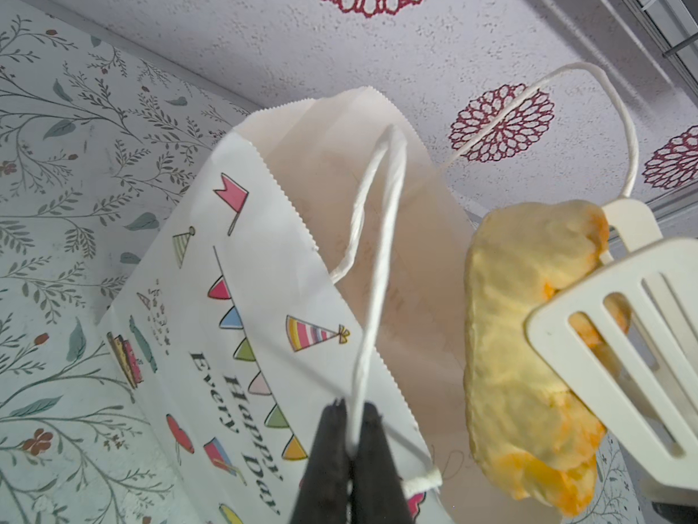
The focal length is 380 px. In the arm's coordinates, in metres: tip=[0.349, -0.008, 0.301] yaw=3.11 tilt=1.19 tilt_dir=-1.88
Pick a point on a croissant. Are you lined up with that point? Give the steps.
Croissant: at (535, 431)
Spot straight below the gripper: (123, 483)
Offset right in the picture ≈ 0.083 m
Offset up in the picture ≈ 0.005 m
Picture right, in the arm's axes = (cos(yaw), sin(yaw)) = (cos(3.11), sin(3.11)) = (-1.000, 0.032)
Picture up, in the arm's axes = (-sin(yaw), cos(yaw)) = (-0.032, -1.000)
Move = offset right × picture right + offset up × picture up = 0.083 × (-1.000, 0.032) + 0.005 × (-0.032, -1.000) = (-0.083, -0.002) m
Target = tip + move = (0.349, -0.008) + (-0.083, -0.002) = (0.266, -0.010) m
Distance to move = √((-0.083)² + (-0.002)²) = 0.083 m
Lined up (within 0.02 m)? 0.083 ≥ 0.02, so no
